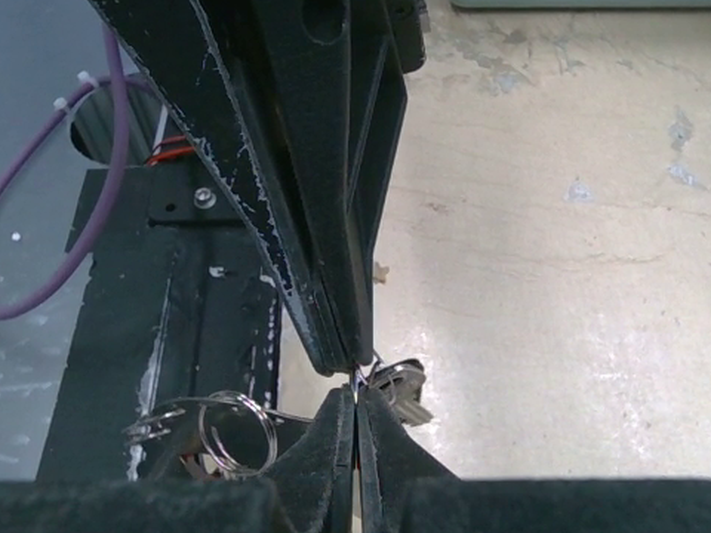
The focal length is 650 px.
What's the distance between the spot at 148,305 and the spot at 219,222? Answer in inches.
2.6 inches

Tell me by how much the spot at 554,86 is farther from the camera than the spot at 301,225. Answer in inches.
12.3 inches

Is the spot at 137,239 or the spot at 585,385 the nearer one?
The spot at 585,385

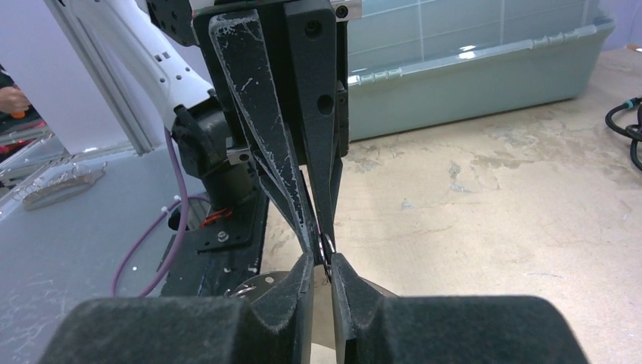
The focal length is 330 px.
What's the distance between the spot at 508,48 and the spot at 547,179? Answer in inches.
7.6 inches

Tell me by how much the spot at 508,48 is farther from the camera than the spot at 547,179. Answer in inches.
2.6 inches

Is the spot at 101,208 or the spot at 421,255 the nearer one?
The spot at 421,255

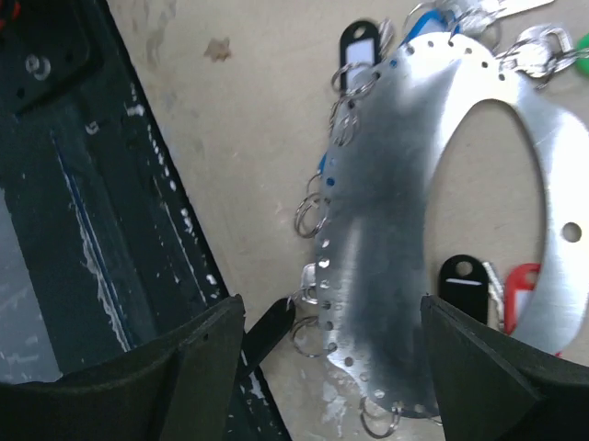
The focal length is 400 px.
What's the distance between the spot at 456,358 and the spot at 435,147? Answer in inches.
4.1 inches

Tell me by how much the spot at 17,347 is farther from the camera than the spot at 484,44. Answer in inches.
3.0 inches

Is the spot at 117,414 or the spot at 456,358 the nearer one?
The spot at 117,414

